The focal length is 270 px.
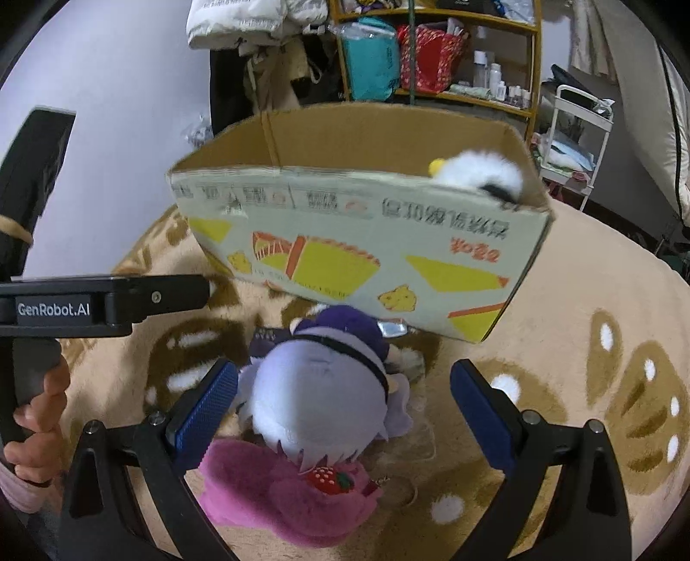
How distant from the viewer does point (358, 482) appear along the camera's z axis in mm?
99

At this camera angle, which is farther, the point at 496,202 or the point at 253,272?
the point at 253,272

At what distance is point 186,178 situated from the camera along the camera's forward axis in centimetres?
14.4

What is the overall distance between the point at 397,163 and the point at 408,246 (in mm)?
146

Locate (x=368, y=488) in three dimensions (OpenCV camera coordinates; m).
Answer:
(0.012, 0.097, 0.101)

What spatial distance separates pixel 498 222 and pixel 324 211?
8.1 centimetres

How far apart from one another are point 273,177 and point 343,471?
0.471ft

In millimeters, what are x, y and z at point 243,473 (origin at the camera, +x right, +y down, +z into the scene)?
(-52, 96, 105)

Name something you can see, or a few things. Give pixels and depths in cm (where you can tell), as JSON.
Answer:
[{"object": "cluttered wooden shelf", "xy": [436, 56]}, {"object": "white trolley", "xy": [586, 112]}, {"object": "cardboard box", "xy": [367, 233], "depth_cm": 13.0}, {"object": "plush doll", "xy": [319, 401], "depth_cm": 10.5}]

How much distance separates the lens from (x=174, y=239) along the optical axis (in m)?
0.323

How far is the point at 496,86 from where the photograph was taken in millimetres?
619

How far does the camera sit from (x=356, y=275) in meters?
0.159

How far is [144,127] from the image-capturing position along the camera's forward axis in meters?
0.699

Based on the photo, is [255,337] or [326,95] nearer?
[255,337]

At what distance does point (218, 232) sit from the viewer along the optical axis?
18.2 cm

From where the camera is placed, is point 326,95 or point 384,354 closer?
point 384,354

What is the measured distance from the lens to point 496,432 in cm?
6.5

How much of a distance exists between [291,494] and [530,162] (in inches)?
8.44
